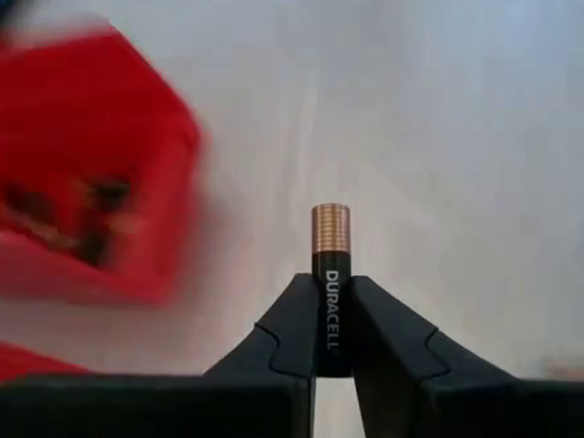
Operator: What's the depth to the spot at column 574, row 16?
Robot: 9.7in.
Operator: Checking: how far is the spot at column 200, row 300 from my camera right now?
Robot: 8.4in.
Operator: For the spot at column 8, row 129 and the spot at column 3, row 12, which is farther from the camera?
Robot: The spot at column 3, row 12.
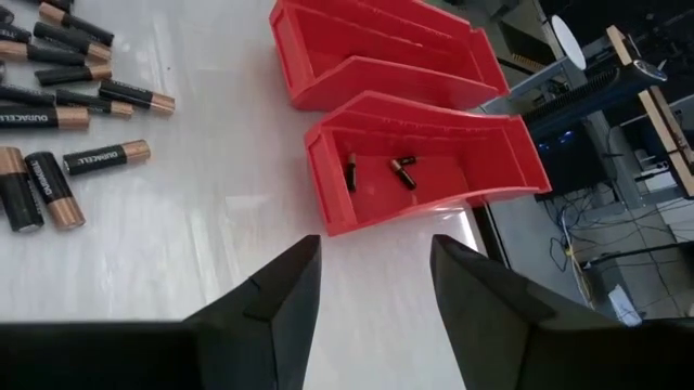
Operator: What's the depth to the spot at column 371, row 165?
Robot: 15.6in.
Operator: Checking: how far is the spot at column 524, row 339 from my camera right now?
Robot: 2.4in.
Operator: For the spot at column 667, row 39 and the spot at column 415, row 70, which is farther from the camera?
Robot: The spot at column 667, row 39.
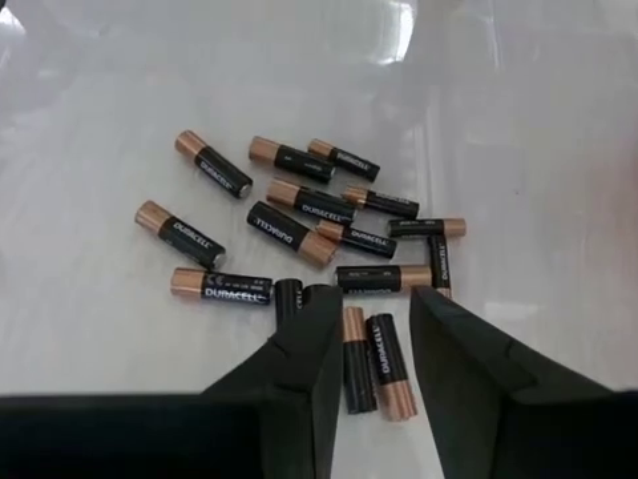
Operator: What's the depth to the spot at column 445, row 224?
Robot: 9.2in.
Operator: Checking: how far is the spot at column 334, row 394 from my camera right now?
Robot: 3.2in.
Operator: For the spot at column 344, row 148 and the spot at column 205, row 298, which is farther from the camera?
Robot: The spot at column 344, row 148.
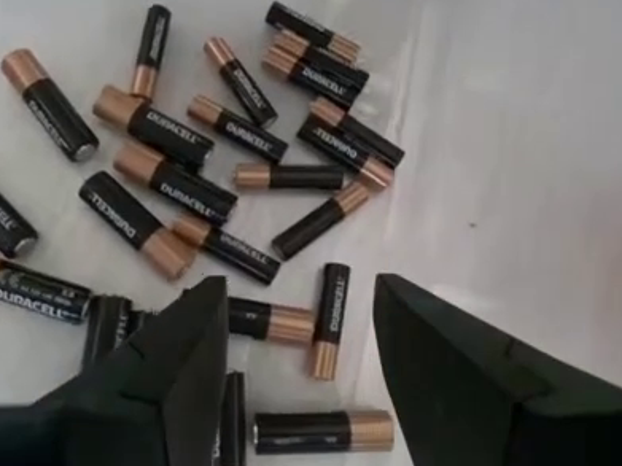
Operator: What's the depth to the spot at column 522, row 309?
Robot: 8.7in.
Operator: Checking: how far is the spot at column 199, row 205 from my camera right now?
Robot: 7.4in.
